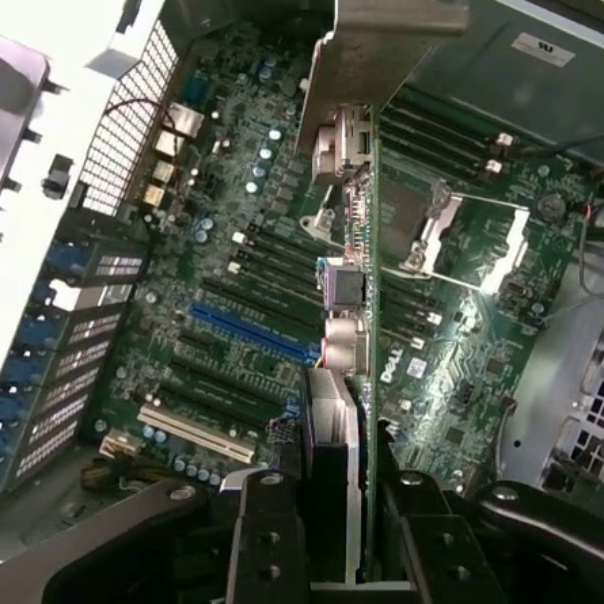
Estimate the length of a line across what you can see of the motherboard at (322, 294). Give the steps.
Real size: about 29.2 cm
Opposite edges: (148, 229), (522, 369)
Size in pixels = sqrt((522 - 148)^2 + (369 - 229)^2) = 399 px
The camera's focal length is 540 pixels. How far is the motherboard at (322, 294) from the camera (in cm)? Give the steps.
Depth = focal length * real size / size in pixels = 540 * 29.2 / 399 = 39.5 cm
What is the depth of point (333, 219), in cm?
38.5
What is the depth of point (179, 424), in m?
0.38
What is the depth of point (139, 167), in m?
0.35
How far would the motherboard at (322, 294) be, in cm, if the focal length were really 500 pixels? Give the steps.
Depth = focal length * real size / size in pixels = 500 * 29.2 / 399 = 36.6 cm
